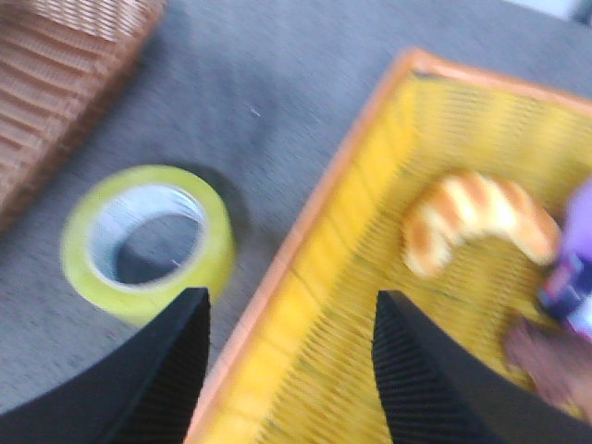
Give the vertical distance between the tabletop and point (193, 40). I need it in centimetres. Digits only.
0.0
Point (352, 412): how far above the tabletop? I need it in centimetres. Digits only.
1.7
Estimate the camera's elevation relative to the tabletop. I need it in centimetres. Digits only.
34.8
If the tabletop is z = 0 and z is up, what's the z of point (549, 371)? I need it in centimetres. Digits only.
3.9
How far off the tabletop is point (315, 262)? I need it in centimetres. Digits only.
5.8
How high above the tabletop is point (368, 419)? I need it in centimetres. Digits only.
1.6
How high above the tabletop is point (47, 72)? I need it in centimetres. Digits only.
2.0
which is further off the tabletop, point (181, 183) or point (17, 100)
point (181, 183)
